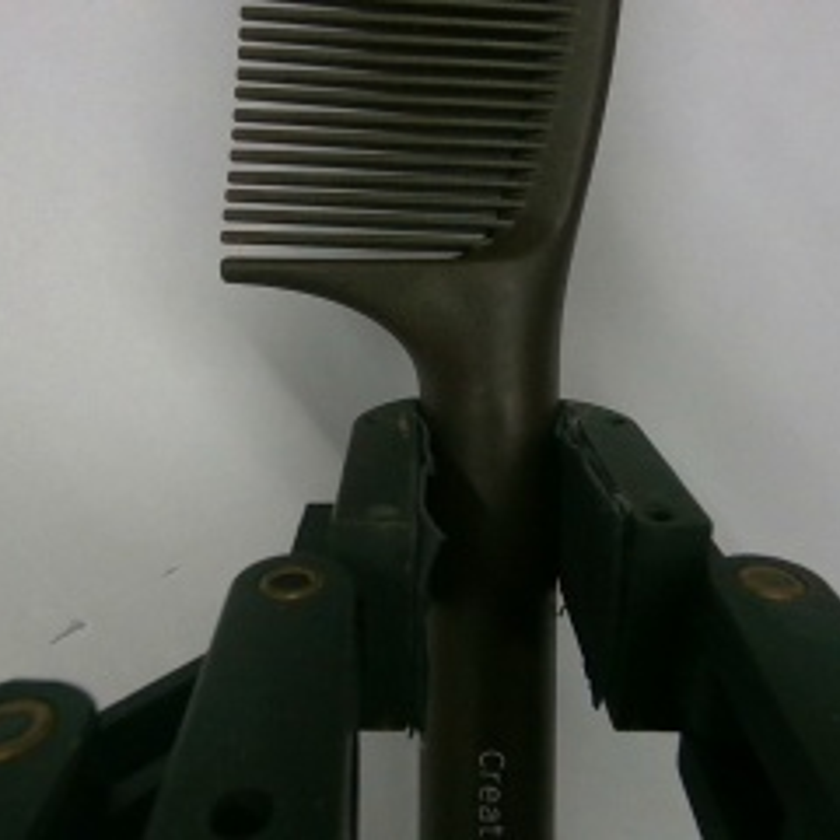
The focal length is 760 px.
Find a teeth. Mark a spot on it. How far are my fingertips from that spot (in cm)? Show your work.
Where the fingertips would meet: pixel (486, 463), depth: about 11.2 cm
Teeth: pixel (393, 89), depth: about 8.8 cm
Ahead = object depth - fingertip depth = 8.8 - 11.2 = -2.4 cm
Right of the fingertips: about -1.3 cm
Down from the fingertips: about -4.5 cm
Straight-line distance = sqrt(ahead^2 + right^2 + down^2) = sqrt((-2.4)^2 + (-1.3)^2 + (-4.5)^2) = 5.3 cm
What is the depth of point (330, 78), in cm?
8.9
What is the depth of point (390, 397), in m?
0.134
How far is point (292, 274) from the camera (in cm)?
9.2
